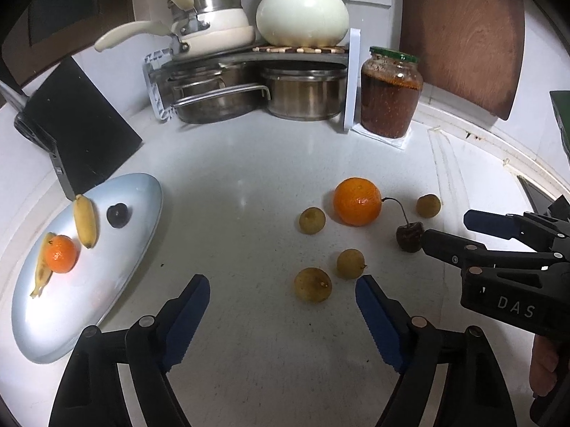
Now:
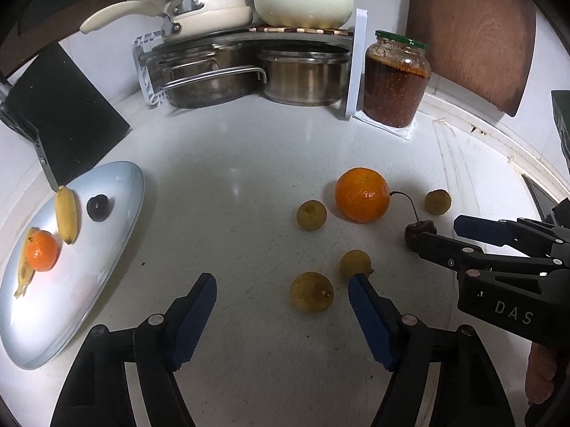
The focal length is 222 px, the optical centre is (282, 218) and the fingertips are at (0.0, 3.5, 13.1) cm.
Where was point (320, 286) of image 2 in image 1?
[320, 278]
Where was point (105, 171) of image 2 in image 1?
[123, 182]
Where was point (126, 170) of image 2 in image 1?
[144, 181]
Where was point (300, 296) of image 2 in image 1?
[302, 287]
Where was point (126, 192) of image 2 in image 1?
[145, 201]
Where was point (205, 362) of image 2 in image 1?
[211, 359]
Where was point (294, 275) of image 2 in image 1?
[296, 271]
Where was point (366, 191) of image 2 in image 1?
[359, 197]
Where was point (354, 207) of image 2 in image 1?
[349, 212]
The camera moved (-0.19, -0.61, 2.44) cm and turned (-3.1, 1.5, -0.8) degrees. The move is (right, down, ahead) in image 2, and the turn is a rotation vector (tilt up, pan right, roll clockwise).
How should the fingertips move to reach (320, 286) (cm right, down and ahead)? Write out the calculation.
Match in image 1: (320, 278)
Lens distortion: small
Without the rotation = (320, 278) rotated by (3.1, -1.5, 0.8) degrees = (313, 266)
Disparity in y = 266 - 286 = -20 px
Pixels from centre = 266 - 218 = 48 px
Depth = (focal length × move down - pixels from centre × move ahead) / disparity = (222 × (-0.61) - 48 × 2.44) / (-20) = (-135.42 - 117.12) / (-20) = -252.54 / (-20) = 12.6 cm
Right of the camera ≈ 2.3 cm
Down from the camera ≈ 4.0 cm
From the fingertips = (right, down, depth) - fingertips = (2.3, 4.0, 12.6) - (0.0, 3.5, 13.1) = (2.3, 0.5, -0.5) cm
Would the fingertips close on that exact spot? maybe
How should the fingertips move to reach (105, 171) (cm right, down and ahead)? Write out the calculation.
Match in image 1: (123, 182)
Lens distortion: too large to triangulate
Depth ≈ 20.5 cm
Right of the camera ≈ -22.1 cm
Down from the camera ≈ -5.9 cm
From the fingertips = (right, down, depth) - fingertips = (-22.1, -5.9, 20.5) - (0.0, 3.5, 13.1) = (-22.1, -9.4, 7.4) cm
Would the fingertips close on that exact spot? no
